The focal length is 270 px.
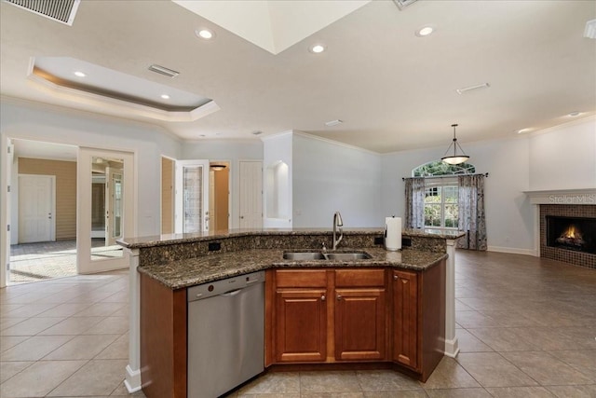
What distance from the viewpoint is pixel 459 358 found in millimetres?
2340

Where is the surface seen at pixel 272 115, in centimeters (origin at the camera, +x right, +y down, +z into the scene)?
(-46, -149, 476)

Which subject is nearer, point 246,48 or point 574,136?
point 246,48

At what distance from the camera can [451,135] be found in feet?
21.1

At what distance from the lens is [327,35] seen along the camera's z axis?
95.9 inches

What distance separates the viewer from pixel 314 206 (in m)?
6.33

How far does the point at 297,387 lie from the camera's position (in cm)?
198

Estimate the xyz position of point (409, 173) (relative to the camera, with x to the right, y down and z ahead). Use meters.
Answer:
(3.51, -0.79, 8.45)

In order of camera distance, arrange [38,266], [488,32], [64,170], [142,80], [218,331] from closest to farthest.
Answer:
1. [218,331]
2. [488,32]
3. [142,80]
4. [38,266]
5. [64,170]

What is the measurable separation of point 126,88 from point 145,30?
2267 mm

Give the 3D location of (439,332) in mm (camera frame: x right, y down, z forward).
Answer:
(1182, 1116, 2242)

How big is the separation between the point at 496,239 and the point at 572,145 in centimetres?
266

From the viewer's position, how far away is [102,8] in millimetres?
2076

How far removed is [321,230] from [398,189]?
6.52 meters

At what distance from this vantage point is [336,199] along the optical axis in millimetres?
6977

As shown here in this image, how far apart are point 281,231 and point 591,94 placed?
503cm

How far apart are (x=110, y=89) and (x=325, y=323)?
4691 mm

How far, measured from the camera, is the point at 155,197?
18.1 feet

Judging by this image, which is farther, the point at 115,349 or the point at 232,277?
the point at 115,349

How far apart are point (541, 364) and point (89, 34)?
190 inches

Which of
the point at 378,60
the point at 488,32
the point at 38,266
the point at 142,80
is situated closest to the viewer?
the point at 488,32

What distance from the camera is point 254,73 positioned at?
3.18 m

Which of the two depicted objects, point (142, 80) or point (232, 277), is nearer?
point (232, 277)
